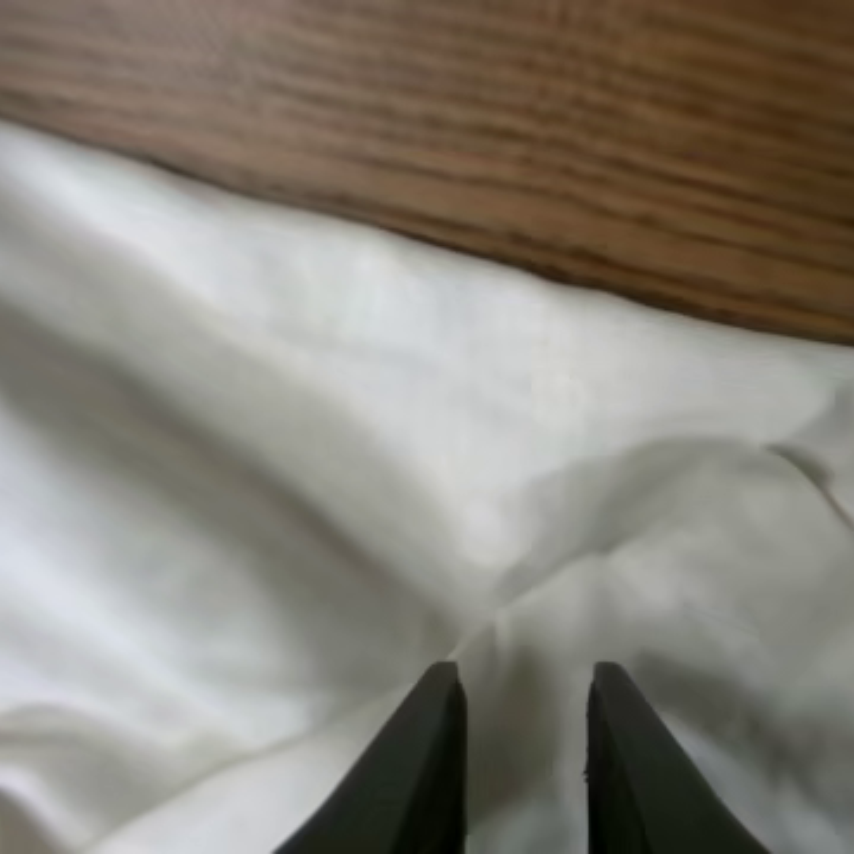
Determine the left-right offset of the white cloth @ 224,459 from the fingertips.
=> Left 0.043 metres
If the gripper moves 0.06 metres in the direction it points, is it still short of the white cloth @ 224,459, or not? Answer yes or no.
=> No
